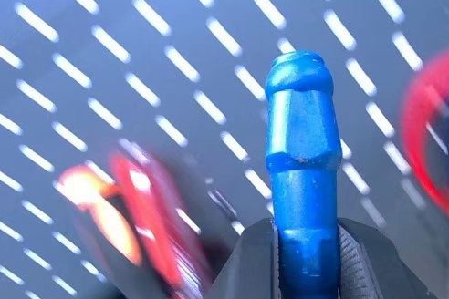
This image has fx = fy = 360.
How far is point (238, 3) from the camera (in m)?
0.147
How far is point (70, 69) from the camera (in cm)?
16.1
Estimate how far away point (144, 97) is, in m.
0.165
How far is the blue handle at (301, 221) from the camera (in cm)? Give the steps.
Physical size ≈ 1.6 cm
Opposite edges: (274, 222), (337, 221)
Size in pixels = √((337 - 274)² + (222 - 221)²) = 63 px
Distance from the camera = focal length × physical size / size in pixels = 360 × 1.6 / 63 = 9.1 cm
